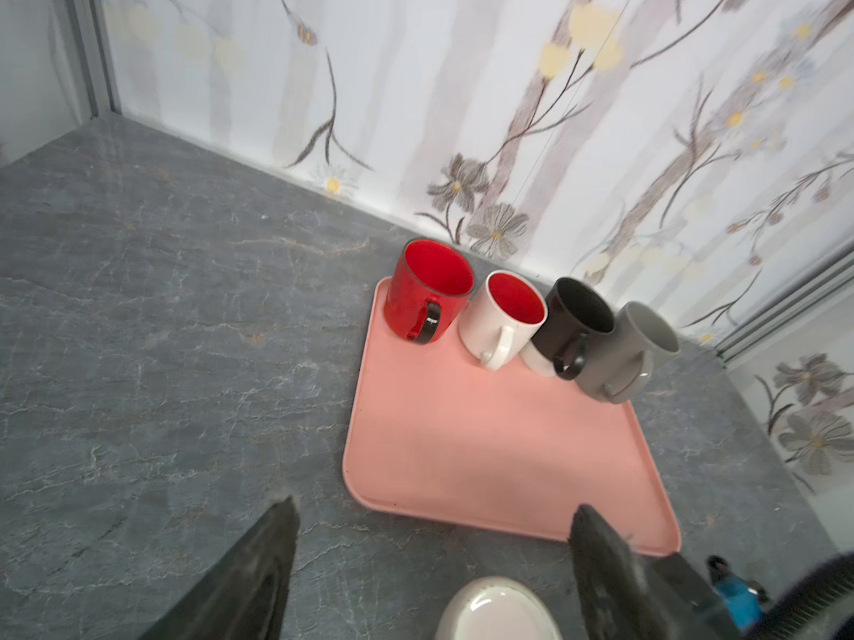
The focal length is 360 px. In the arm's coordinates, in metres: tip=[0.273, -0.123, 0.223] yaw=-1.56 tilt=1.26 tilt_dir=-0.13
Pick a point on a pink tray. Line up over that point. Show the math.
Pink tray: pixel (492, 443)
Where the gripper would land: (296, 623)
Offset right in the image: about 0.166 m
Offset up in the image: about 0.146 m
Image right, in the arm's axes = (cos(yaw), sin(yaw)) = (cos(-1.56), sin(-1.56)) = (0.011, -1.000)
Image up, in the arm's axes = (-sin(yaw), cos(yaw)) = (1.000, 0.011)
Move = offset right * image right + offset up * image up = 0.166 * (0.011, -1.000) + 0.146 * (1.000, 0.011) = (0.148, -0.164) m
New position = tip + move = (0.273, -0.123) + (0.148, -0.164) = (0.421, -0.287) m
Length of the move = sqrt(0.148^2 + (-0.164)^2) = 0.221 m
Lined up to begin with (within 0.02 m)? 0.221 >= 0.02, so no
